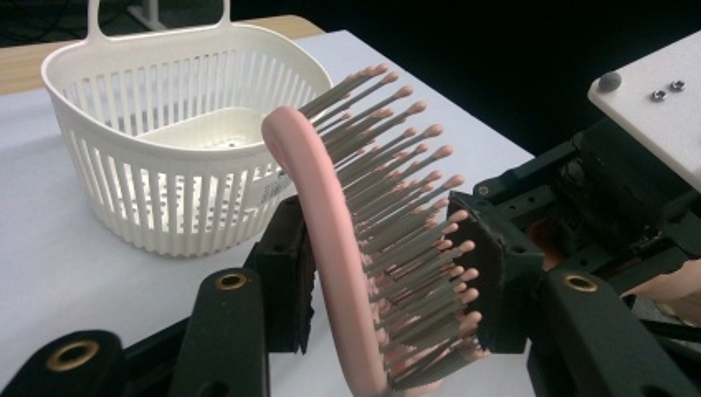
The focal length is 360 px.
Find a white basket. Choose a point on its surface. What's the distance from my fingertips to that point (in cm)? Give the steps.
Where the fingertips would meet: pixel (381, 222), depth ≈ 11.4 cm
White basket: pixel (164, 95), depth ≈ 24.8 cm
Ahead = object depth − fingertip depth = 24.8 − 11.4 = 13.4 cm
Right of the fingertips ≈ -13.9 cm
Down from the fingertips ≈ -7.9 cm
Distance = √(ahead² + right² + down²) = √(13.4² + (-13.9)² + (-7.9)²) = 20.9 cm
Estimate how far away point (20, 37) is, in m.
1.283
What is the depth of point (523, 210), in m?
0.174
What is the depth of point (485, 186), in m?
0.185
